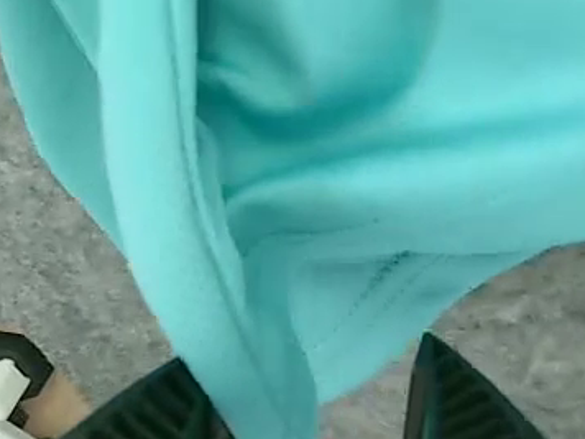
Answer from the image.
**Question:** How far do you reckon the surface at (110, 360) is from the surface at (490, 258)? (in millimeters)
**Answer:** around 113 millimeters

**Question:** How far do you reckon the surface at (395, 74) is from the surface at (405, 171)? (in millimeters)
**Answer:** around 18 millimeters

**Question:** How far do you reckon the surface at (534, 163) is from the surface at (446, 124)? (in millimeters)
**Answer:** around 17 millimeters

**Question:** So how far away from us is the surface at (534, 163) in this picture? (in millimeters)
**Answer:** around 133 millimeters

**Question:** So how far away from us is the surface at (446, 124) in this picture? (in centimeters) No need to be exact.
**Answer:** around 14 centimeters

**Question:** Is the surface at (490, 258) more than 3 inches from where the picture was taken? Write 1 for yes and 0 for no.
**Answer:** 1

